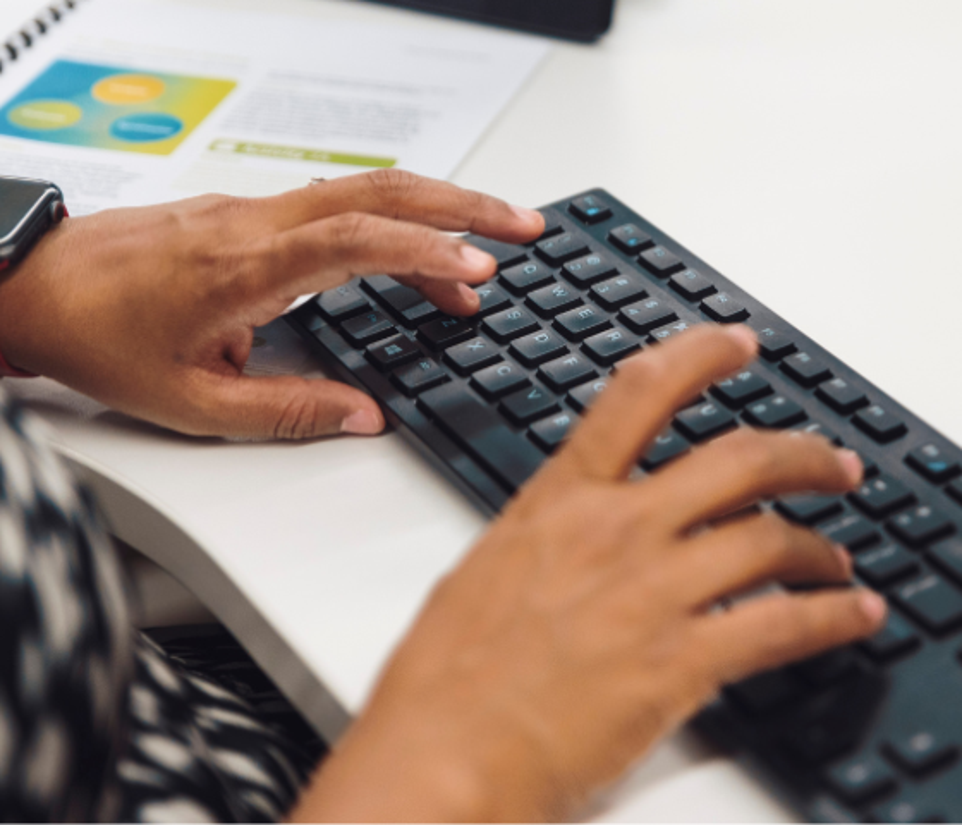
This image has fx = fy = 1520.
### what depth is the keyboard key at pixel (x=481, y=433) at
about 571 millimeters

